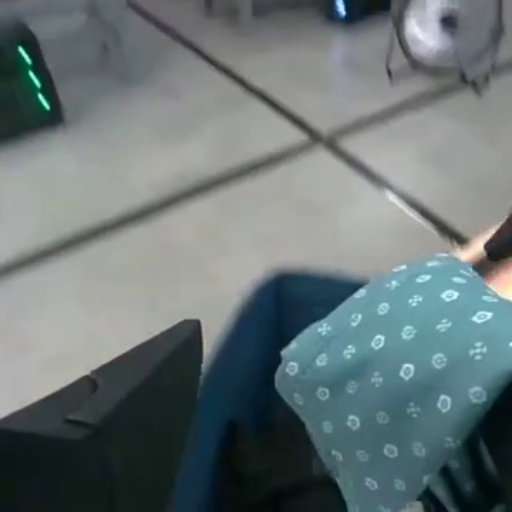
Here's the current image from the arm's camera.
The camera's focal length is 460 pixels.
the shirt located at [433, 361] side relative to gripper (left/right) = right
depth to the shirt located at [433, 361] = 4 inches
